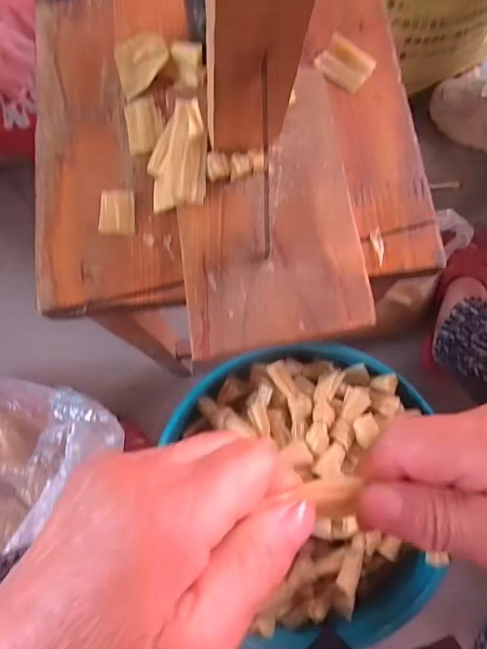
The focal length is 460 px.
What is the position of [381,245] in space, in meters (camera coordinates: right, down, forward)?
(0.081, -0.046, 0.268)

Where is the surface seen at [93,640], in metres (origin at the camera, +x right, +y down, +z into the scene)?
(-0.041, 0.086, 0.124)

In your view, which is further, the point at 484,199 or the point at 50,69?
the point at 484,199

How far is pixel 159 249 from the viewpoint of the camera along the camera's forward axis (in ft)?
0.890

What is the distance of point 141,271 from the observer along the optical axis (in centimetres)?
26.9

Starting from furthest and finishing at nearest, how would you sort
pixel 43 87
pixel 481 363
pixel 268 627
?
pixel 481 363, pixel 268 627, pixel 43 87

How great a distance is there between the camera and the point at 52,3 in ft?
1.022

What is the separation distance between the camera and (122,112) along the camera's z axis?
293 millimetres

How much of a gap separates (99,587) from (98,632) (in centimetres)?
1.1

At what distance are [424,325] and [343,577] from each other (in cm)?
40.1

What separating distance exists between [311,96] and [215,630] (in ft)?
0.918

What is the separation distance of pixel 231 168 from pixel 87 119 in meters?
0.105

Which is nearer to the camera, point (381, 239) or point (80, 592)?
point (80, 592)

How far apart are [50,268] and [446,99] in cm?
72.1

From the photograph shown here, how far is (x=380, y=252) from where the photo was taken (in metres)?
0.267

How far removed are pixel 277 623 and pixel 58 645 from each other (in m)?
0.340

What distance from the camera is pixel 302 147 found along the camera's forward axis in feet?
0.899

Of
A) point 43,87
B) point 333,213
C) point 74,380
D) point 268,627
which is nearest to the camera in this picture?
point 333,213

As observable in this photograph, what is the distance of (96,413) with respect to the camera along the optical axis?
1.764 ft

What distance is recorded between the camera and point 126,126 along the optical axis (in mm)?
291

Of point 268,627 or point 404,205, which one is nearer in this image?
point 404,205

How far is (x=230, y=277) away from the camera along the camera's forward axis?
25.5 cm

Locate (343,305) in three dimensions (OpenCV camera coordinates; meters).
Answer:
(0.055, -0.010, 0.250)
